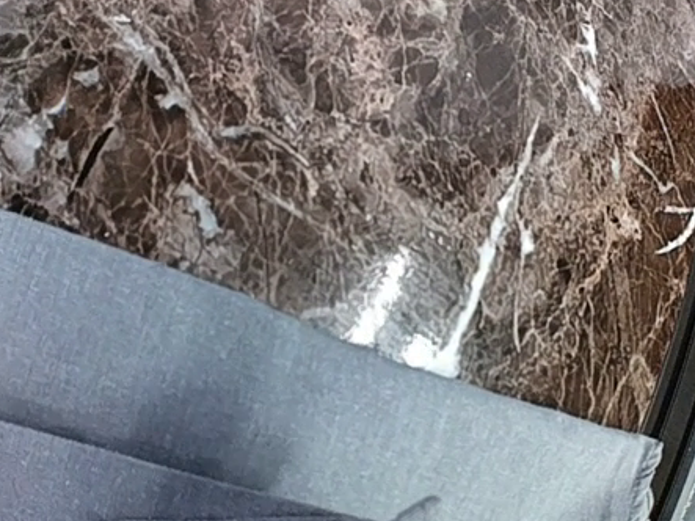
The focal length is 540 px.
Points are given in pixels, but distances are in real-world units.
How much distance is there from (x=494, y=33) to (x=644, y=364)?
14.9cm

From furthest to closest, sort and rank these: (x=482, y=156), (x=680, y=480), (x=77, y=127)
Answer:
(x=680, y=480)
(x=482, y=156)
(x=77, y=127)

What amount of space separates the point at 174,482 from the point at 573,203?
164mm

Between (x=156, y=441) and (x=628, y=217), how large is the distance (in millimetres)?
196

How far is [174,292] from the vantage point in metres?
0.118

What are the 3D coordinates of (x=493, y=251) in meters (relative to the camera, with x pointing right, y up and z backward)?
(0.048, 0.003, -0.172)

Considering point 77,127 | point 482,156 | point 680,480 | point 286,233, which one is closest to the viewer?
point 77,127

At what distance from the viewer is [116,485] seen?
0.106 meters

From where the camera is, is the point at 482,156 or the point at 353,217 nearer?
the point at 353,217

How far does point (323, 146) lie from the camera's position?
14.9 centimetres

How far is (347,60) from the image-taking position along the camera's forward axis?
0.155 m

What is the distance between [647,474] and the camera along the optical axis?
184 mm

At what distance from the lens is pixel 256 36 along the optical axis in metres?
0.143

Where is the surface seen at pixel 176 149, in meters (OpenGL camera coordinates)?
(-0.044, 0.028, -0.132)

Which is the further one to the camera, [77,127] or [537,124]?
[537,124]

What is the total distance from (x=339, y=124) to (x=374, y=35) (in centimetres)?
3.4

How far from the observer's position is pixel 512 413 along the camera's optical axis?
0.516 ft

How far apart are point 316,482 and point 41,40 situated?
0.135m

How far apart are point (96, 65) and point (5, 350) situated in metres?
0.075

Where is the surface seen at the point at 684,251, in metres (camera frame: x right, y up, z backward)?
(0.162, 0.006, -0.225)

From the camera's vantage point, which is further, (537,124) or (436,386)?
(537,124)

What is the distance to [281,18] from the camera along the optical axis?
14.7 cm

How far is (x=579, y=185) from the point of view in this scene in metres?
0.193
